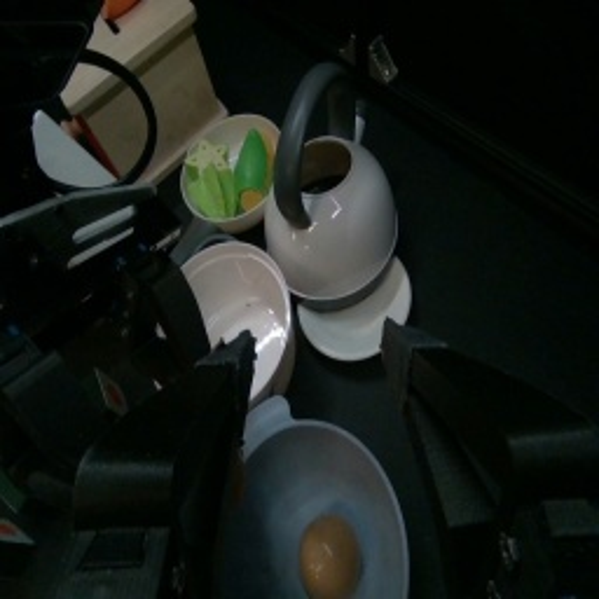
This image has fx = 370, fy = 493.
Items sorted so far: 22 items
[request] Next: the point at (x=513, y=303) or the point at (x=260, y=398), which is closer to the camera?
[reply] The point at (x=260, y=398)
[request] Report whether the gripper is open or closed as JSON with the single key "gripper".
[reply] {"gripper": "open"}
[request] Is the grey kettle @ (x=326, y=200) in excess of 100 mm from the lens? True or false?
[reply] True
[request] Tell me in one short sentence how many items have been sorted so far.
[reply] So far, 22 items have been sorted.
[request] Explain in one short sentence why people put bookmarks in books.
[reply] People use bookmarks so they can easily find the page where they stopped reading.
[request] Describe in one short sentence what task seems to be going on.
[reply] The robot seems to be handling toy kitchen items, perhaps picking up or having just placed the egg-like object.
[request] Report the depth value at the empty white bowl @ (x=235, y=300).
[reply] 370 mm
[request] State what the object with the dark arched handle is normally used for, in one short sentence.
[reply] It is normally used for boiling and pouring water.
